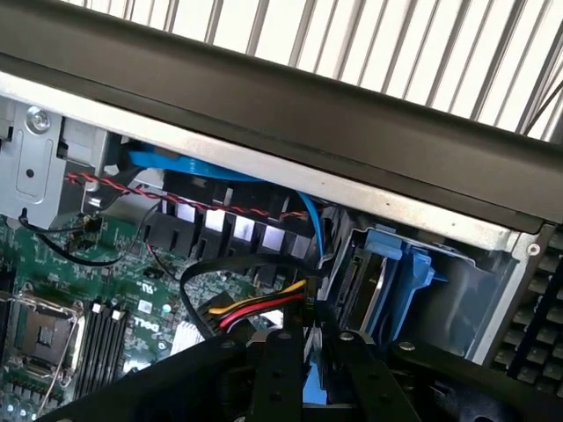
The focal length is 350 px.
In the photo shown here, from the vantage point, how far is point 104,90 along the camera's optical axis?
6.01 inches

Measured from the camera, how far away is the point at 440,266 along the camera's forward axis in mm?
197

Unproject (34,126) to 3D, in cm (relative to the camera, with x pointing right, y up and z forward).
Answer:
(-16.9, 6.1, 23.5)

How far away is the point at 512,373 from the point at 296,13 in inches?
14.22

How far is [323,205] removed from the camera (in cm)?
20.9

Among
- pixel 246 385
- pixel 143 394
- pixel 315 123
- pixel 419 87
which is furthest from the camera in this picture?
pixel 419 87

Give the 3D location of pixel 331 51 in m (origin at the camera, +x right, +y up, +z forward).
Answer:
(0.044, 0.143, 0.302)

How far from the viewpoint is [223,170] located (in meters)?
0.164

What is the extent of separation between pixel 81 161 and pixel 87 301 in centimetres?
17.2

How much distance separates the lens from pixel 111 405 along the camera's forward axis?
0.072 m

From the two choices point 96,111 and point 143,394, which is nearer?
point 143,394

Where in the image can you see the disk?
(314, 387)

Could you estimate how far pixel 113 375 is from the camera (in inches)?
14.00

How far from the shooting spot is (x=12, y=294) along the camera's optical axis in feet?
1.150

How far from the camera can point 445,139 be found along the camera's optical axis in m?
0.138

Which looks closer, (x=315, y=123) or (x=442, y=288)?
(x=315, y=123)

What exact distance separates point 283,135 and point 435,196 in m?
0.067

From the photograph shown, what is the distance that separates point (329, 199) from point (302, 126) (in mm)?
32
